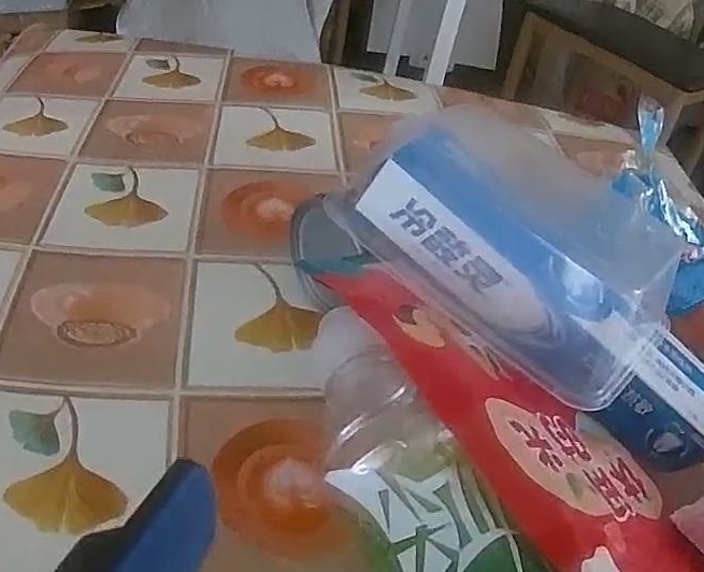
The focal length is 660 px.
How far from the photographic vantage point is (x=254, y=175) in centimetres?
44.4

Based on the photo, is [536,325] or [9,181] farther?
[9,181]

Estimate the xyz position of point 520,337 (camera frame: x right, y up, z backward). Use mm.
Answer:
(75, -23, -290)

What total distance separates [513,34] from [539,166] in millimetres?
1673

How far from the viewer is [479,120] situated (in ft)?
1.040

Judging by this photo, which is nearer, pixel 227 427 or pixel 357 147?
pixel 227 427

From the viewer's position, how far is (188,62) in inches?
22.71

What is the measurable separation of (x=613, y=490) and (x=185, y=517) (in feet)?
0.587

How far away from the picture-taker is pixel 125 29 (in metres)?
1.255

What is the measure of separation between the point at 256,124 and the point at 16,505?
1.135ft

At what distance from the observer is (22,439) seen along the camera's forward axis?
0.848ft

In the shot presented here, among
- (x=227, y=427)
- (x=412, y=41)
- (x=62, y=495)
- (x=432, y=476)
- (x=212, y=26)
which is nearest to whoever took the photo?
(x=432, y=476)

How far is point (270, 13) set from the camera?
4.768ft

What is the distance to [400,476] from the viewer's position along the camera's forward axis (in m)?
0.204

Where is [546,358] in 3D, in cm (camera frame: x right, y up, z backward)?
(8.3, -3.1, -27.5)

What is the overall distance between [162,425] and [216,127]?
0.913 ft

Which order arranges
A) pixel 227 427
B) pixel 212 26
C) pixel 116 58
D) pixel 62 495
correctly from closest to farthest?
pixel 62 495 < pixel 227 427 < pixel 116 58 < pixel 212 26

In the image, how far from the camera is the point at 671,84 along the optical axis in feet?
3.460

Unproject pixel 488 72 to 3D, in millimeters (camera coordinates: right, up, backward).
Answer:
(382, 623, -1826)

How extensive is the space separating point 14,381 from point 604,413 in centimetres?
27.8

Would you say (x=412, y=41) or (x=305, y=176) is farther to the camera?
(x=412, y=41)

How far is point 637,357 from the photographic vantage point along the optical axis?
26.2 centimetres

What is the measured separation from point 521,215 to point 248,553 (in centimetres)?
18.1
